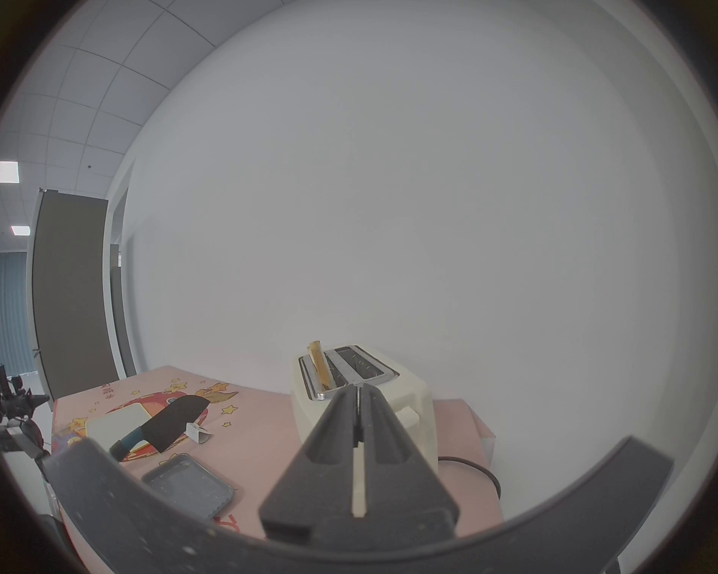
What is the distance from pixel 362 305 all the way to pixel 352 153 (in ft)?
1.093

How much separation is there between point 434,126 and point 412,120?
0.171ft

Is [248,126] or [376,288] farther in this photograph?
[248,126]

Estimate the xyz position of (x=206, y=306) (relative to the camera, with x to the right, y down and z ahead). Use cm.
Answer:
(-49.4, 6.3, 54.0)

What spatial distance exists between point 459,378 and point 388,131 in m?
0.538

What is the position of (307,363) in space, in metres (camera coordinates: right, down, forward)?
(-0.073, 0.109, 0.264)

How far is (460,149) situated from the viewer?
1.045ft

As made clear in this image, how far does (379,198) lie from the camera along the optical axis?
0.375 m

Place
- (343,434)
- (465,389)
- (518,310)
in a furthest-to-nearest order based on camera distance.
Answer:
(465,389)
(518,310)
(343,434)

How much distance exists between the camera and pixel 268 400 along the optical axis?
0.434m

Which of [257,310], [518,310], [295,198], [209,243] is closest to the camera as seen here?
[518,310]

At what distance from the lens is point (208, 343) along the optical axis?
1.804 feet

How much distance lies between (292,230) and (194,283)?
0.446 metres

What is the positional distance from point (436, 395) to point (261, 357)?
43.8 centimetres

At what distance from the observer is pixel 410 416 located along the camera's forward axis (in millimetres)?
148

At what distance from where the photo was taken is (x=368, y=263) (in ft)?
1.266

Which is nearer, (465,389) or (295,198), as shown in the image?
(465,389)

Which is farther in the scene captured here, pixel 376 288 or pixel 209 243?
pixel 209 243

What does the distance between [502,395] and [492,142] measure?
51.6cm

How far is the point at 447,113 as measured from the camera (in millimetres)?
317

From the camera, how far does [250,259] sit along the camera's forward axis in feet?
1.552

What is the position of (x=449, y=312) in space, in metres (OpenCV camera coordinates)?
(0.165, 0.047, 0.341)

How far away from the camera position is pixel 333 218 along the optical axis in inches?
15.92
